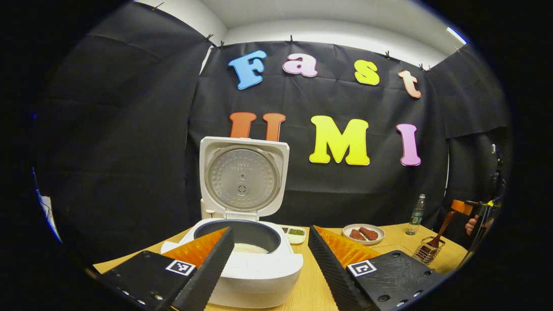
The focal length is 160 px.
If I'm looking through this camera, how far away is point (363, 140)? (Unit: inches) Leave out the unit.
32.4
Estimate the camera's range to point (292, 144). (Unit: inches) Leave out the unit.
34.1
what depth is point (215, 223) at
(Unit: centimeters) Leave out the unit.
36.2
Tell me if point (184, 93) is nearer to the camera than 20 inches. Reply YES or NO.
NO.
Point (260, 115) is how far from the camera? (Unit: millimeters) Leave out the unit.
892
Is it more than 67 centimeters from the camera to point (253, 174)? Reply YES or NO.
NO.
